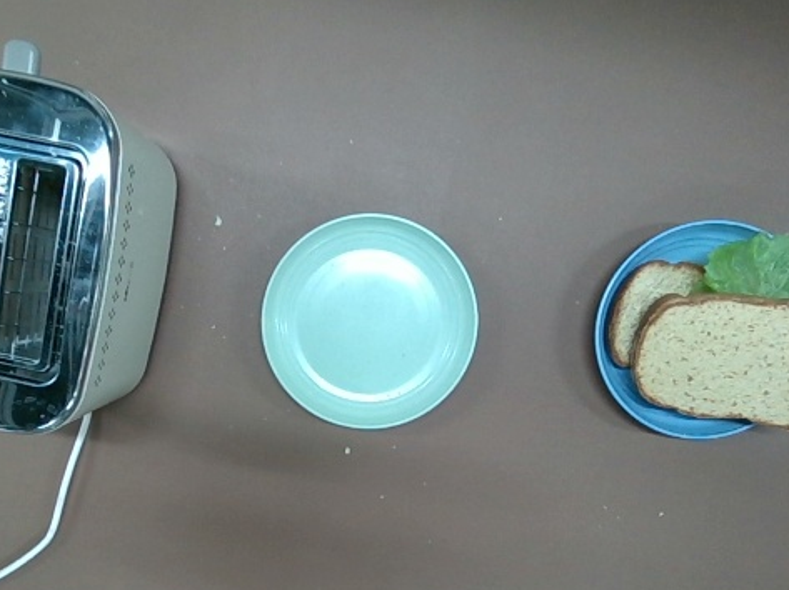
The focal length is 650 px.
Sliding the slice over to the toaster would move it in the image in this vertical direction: up.
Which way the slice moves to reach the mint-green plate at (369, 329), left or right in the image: left.
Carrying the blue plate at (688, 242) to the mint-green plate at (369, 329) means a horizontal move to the left in the frame.
